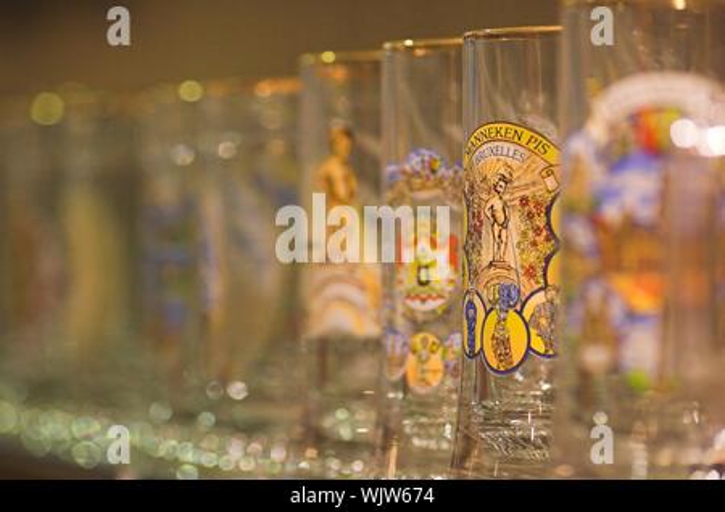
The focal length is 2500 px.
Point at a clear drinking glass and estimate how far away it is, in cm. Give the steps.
Pixel: (508, 253)
Edge pixels: (505, 475), (514, 28)
Size in pixels = sqrt((514 - 505)^2 + (475 - 28)^2) = 447 px
True size: about 10.2 cm
Depth = focal length * true size / size in pixels = 2500 * 10.2 / 447 = 57.0 cm
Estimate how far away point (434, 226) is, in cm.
62.1
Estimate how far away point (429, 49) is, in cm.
62.5
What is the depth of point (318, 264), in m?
0.689
